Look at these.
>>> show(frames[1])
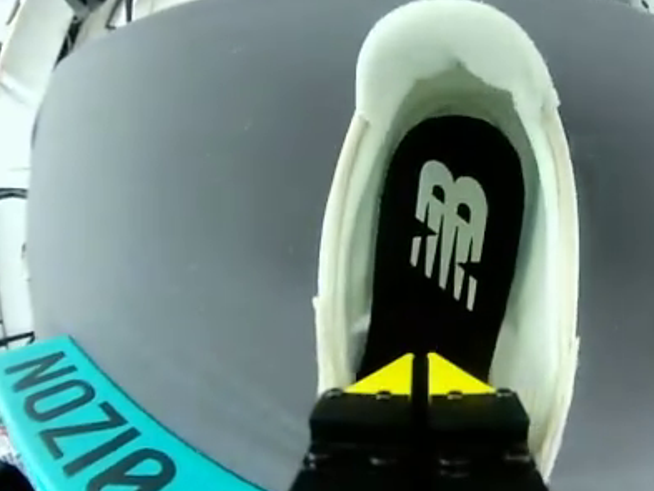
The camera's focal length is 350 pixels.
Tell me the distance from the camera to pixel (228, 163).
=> 230 mm
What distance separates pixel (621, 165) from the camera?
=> 131 mm
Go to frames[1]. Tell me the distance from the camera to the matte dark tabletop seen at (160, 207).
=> 264 mm
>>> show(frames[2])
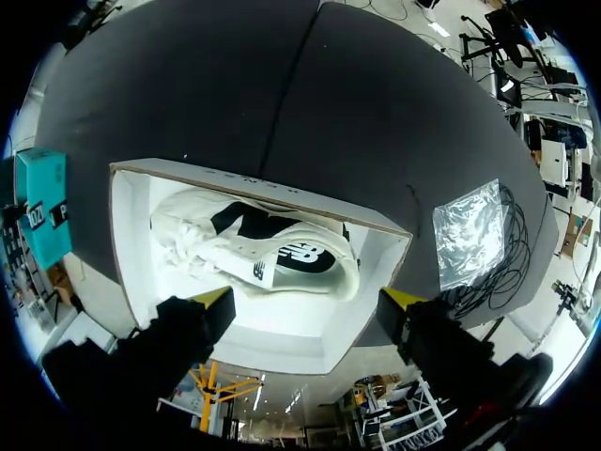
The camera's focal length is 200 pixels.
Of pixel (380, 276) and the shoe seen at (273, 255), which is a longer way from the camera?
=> pixel (380, 276)
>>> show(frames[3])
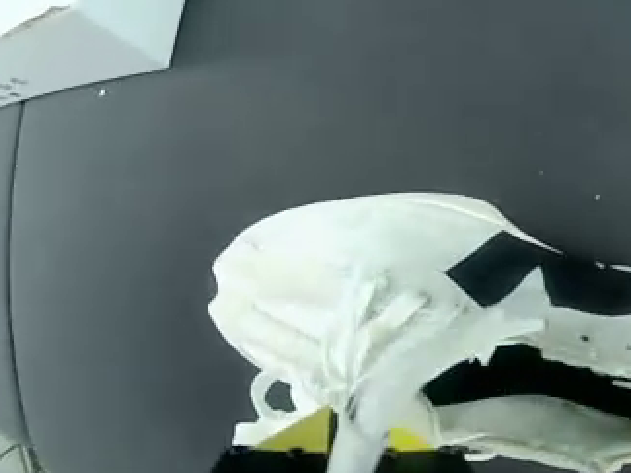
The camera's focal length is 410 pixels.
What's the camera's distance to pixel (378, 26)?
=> 225 mm
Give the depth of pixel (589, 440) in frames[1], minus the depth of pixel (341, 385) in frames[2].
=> -1698 mm
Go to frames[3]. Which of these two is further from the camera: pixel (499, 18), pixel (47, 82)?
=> pixel (47, 82)
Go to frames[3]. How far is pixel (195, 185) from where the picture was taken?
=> 253 mm
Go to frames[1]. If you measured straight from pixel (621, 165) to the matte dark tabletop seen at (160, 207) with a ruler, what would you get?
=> 318 mm
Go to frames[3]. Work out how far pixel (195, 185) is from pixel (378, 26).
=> 150 mm
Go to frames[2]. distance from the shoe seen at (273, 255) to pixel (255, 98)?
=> 214 mm
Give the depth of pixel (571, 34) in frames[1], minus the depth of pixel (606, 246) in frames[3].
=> -56 mm
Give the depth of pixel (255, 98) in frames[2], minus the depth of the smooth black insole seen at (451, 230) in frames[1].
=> 104 mm
